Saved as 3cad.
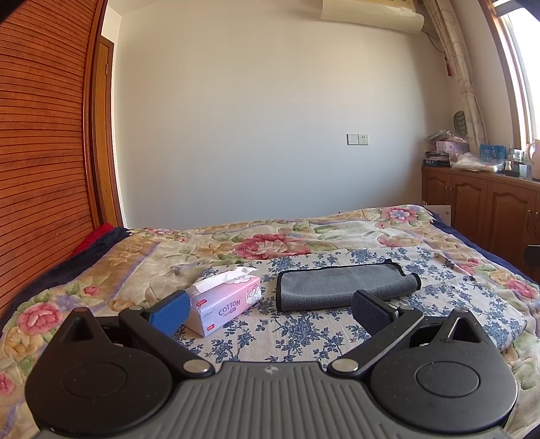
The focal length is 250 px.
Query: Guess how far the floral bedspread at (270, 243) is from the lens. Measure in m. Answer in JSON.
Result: {"estimate_m": 0.94}
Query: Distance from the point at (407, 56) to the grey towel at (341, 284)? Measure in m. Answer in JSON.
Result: {"estimate_m": 2.17}
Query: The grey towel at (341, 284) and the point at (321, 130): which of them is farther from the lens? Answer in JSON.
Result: {"estimate": "point at (321, 130)"}
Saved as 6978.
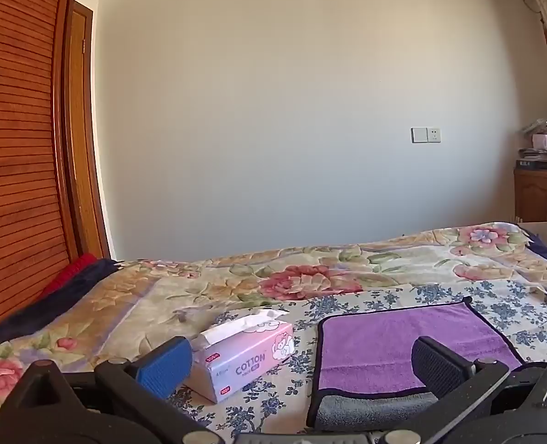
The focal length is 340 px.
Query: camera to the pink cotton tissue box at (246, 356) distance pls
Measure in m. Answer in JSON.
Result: {"estimate_m": 0.42}
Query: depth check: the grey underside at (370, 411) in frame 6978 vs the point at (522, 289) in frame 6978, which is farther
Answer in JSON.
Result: {"estimate": "point at (522, 289) in frame 6978"}
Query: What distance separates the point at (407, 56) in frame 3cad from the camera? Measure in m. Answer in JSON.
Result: {"estimate_m": 1.52}
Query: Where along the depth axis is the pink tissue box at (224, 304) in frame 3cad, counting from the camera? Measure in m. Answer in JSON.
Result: {"estimate_m": 0.42}
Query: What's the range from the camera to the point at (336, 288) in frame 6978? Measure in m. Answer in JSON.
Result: {"estimate_m": 0.83}
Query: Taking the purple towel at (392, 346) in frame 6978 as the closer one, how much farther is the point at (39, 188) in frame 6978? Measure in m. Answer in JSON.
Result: {"estimate_m": 0.37}
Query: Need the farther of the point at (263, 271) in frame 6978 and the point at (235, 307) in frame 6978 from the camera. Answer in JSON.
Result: {"estimate": "point at (263, 271) in frame 6978"}
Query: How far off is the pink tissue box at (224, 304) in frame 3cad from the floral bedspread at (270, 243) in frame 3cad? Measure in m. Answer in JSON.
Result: {"estimate_m": 0.53}
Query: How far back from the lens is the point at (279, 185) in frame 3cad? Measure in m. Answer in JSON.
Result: {"estimate_m": 1.86}
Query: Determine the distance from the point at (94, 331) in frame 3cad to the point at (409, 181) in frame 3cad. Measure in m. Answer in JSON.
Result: {"estimate_m": 2.20}
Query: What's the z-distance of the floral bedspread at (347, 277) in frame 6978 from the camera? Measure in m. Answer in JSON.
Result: {"estimate_m": 0.88}
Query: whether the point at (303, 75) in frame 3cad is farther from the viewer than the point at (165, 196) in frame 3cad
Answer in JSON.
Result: {"estimate": false}
